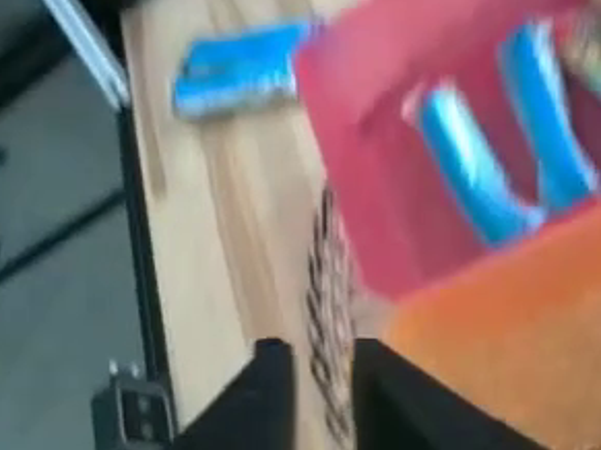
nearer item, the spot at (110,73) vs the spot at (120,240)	spot at (110,73)
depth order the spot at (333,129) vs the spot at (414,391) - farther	spot at (333,129)
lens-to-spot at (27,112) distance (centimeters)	234.7
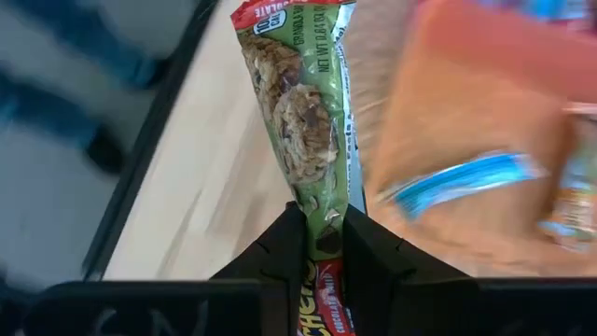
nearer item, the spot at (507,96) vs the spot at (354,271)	spot at (354,271)
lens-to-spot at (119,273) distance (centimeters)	25.1
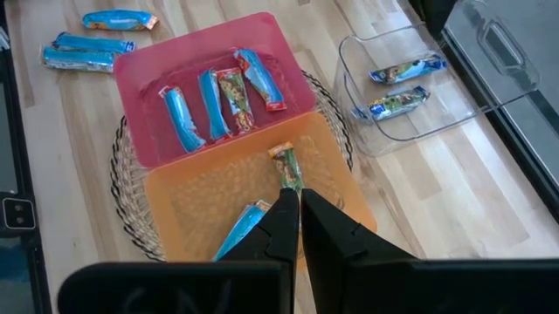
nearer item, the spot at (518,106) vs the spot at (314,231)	spot at (314,231)
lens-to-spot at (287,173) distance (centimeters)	41.0
